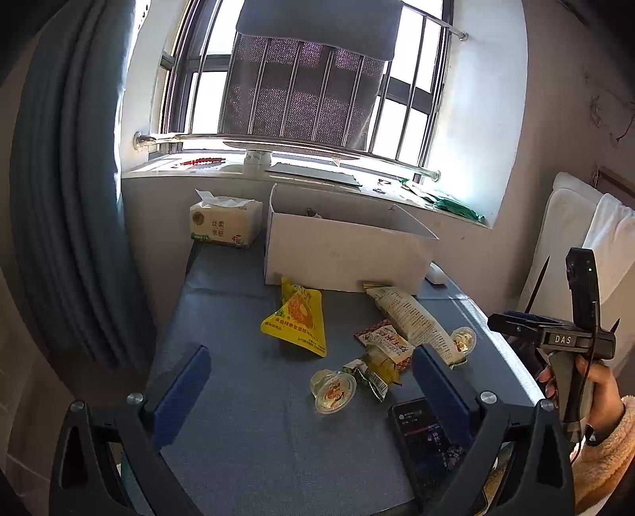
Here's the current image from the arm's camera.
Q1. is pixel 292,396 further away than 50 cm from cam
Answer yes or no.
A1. No.

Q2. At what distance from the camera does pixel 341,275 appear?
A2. 39.6 cm.

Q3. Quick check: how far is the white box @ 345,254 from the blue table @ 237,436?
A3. 28.9 cm.

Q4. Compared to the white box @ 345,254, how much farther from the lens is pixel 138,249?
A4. 17.8 cm.

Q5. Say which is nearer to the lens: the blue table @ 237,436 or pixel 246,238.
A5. The blue table @ 237,436.

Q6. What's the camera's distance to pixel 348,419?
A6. 21.8 cm.

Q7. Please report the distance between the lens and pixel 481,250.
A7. 73.8 cm.

